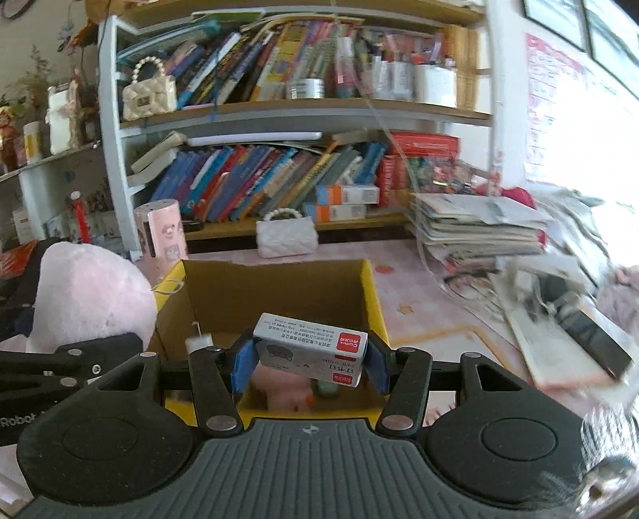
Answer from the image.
Query: Roughly how far is the surface at (63, 254) from the surface at (289, 445) in the actual scene? Use cm. A rough figure will do. Leave out the unit.
Result: 15
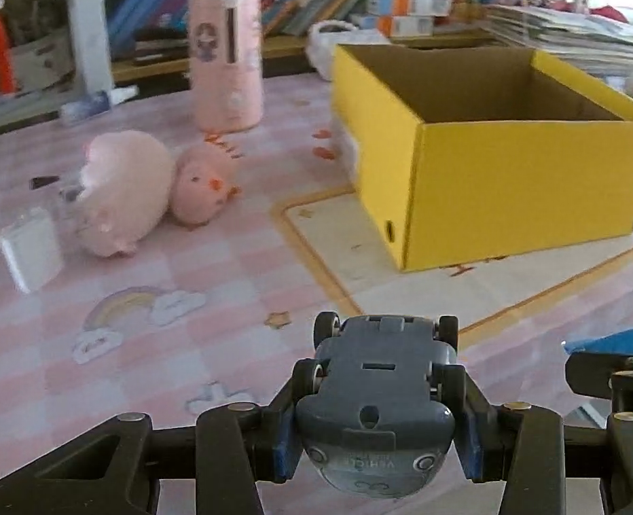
Query: Roughly how far is the surface at (393, 153) from the surface at (29, 378) in the actual scene? Use cm. A rough figure will do. Leave out the unit.
Result: 30
